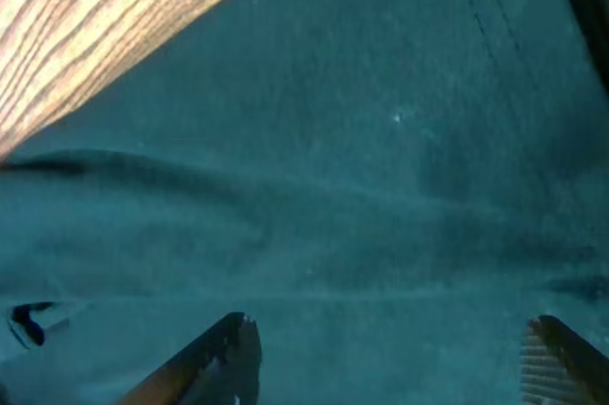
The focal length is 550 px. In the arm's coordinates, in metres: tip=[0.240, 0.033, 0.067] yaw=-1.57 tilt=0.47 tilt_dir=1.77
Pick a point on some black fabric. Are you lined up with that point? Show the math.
Black fabric: pixel (350, 172)
Going straight down, the gripper lands at: (502, 161)
Gap right in the picture ≈ -0.046 m
Gap up in the picture ≈ -0.015 m
Picture right, in the arm's axes = (cos(yaw), sin(yaw)) = (cos(-1.57), sin(-1.57)) = (0.001, -1.000)
Picture up, in the arm's axes = (-sin(yaw), cos(yaw)) = (1.000, 0.001)
Move = gap right × picture right + gap up × picture up = -0.046 × (0.001, -1.000) + (-0.015) × (1.000, 0.001) = (-0.015, 0.046) m
Target = tip + move = (0.240, 0.033) + (-0.015, 0.046) = (0.225, 0.079) m
Distance to move = √((-0.015)² + 0.046²) = 0.048 m
Lined up (within 0.02 m)? 0.048 ≥ 0.02, so no
